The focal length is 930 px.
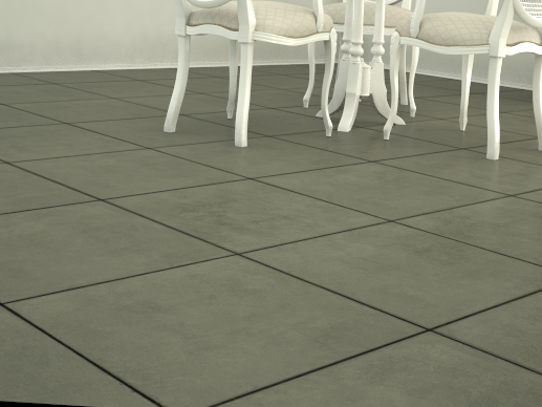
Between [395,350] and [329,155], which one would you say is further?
[329,155]

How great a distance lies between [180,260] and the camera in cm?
224

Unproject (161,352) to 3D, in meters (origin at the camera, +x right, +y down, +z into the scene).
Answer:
(-0.19, 0.26, 1.72)

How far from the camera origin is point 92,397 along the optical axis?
155 centimetres

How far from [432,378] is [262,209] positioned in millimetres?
1148

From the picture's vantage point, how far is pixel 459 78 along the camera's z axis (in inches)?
269

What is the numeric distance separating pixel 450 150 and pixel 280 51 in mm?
3470

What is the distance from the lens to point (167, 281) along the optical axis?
209 cm

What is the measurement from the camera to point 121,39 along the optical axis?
20.2 ft

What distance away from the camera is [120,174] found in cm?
309

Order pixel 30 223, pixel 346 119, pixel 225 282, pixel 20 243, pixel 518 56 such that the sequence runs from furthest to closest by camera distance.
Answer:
pixel 518 56, pixel 346 119, pixel 30 223, pixel 20 243, pixel 225 282

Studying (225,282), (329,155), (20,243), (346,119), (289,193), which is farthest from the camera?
(346,119)

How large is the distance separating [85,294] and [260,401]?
0.58m

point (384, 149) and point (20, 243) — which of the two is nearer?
point (20, 243)

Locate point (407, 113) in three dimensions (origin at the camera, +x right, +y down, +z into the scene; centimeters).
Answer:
(72, -47, 488)

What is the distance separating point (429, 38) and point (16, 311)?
2.42m

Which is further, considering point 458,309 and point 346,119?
point 346,119

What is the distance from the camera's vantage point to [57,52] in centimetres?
584

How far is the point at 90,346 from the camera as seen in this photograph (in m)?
1.73

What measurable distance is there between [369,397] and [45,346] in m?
0.58

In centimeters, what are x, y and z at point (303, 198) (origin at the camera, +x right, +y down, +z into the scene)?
(10, -2, 291)

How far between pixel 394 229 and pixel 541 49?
5.39ft

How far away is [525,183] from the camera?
3.33 m
